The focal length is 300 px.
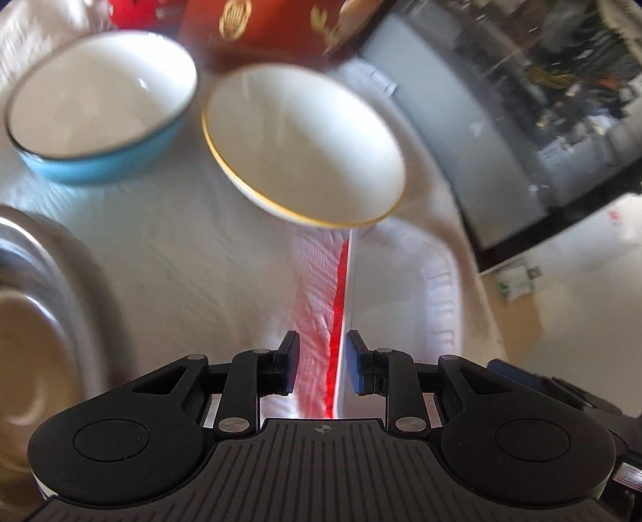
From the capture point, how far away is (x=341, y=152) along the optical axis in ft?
0.821

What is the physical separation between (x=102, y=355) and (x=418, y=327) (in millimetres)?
247

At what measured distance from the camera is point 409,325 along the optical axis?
25.1 cm

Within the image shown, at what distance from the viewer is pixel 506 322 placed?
336mm

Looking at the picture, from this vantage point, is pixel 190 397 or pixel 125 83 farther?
pixel 125 83

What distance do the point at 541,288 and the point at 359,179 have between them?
379 millimetres

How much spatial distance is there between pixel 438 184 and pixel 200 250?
0.780 feet

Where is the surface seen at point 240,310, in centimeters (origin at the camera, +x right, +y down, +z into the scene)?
(-5.4, 3.1, 19.4)

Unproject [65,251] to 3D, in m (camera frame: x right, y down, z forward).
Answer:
(-0.175, -0.008, 0.149)

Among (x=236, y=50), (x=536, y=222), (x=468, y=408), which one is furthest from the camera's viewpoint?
(x=236, y=50)

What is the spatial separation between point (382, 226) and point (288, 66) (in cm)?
16.7

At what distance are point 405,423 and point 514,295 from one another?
39.6 centimetres

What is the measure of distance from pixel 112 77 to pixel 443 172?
34.4 cm

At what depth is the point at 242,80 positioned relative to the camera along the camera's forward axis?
0.627ft

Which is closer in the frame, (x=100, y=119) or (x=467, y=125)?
(x=100, y=119)

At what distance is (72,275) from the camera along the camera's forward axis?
148 mm

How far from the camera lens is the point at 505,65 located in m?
0.210

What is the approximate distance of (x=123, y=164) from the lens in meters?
0.146

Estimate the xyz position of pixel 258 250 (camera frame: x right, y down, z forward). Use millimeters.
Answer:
(-46, -10, 216)

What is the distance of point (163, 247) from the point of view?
7.28 inches

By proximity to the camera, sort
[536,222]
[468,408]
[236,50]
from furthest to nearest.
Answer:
[236,50]
[536,222]
[468,408]

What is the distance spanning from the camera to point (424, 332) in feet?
0.829
